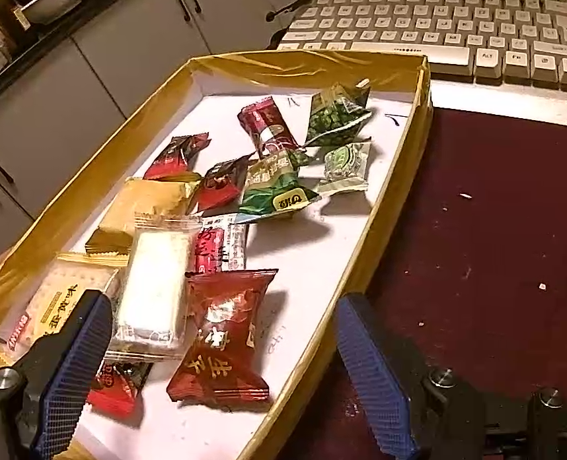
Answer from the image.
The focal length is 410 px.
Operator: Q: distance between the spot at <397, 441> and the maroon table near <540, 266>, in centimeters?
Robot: 16.1 centimeters
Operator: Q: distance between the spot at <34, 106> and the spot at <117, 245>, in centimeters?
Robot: 80.2 centimeters
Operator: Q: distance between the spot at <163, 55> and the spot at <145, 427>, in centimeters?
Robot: 110.9 centimeters
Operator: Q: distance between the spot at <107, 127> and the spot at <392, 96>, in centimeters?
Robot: 91.1 centimeters
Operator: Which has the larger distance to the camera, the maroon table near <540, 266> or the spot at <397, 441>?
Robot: the maroon table near <540, 266>
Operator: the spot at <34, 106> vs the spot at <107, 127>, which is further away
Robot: the spot at <107, 127>
